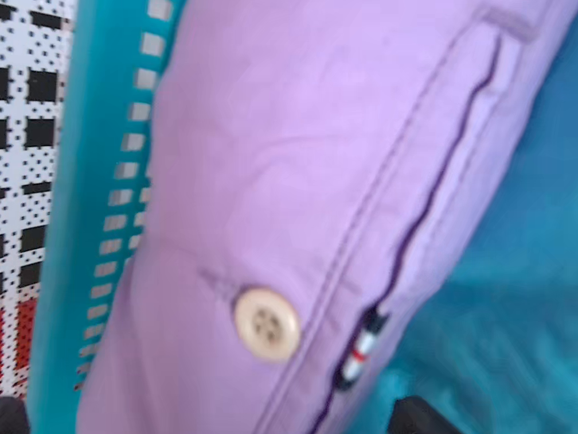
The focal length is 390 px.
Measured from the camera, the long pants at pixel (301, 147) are 0.085 m away.
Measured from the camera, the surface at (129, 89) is 0.115 m away.
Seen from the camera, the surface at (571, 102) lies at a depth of 0.097 m.
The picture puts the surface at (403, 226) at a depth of 0.087 m.
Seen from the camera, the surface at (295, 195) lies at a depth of 0.087 m.
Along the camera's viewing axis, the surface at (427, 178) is 0.086 m out.
